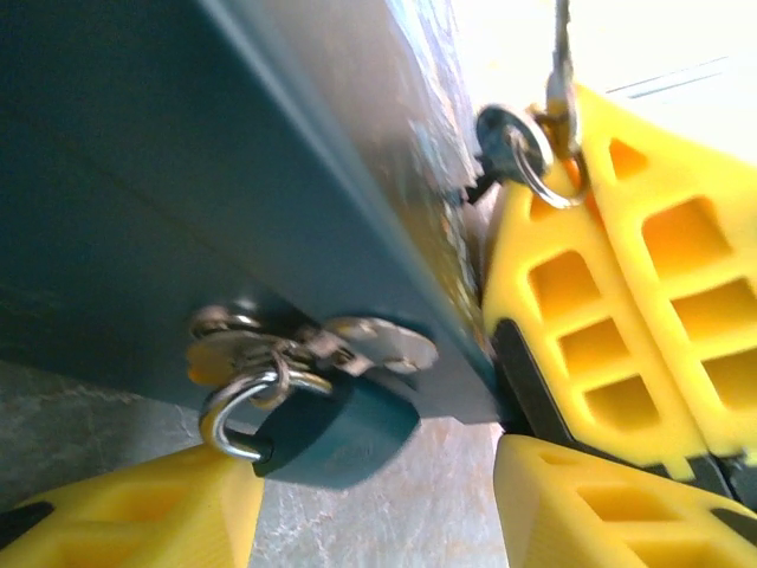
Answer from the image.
Prompt: Approach-axis distance from fingertips to the key at x=506, y=140, please.
Response: 0.007 m.

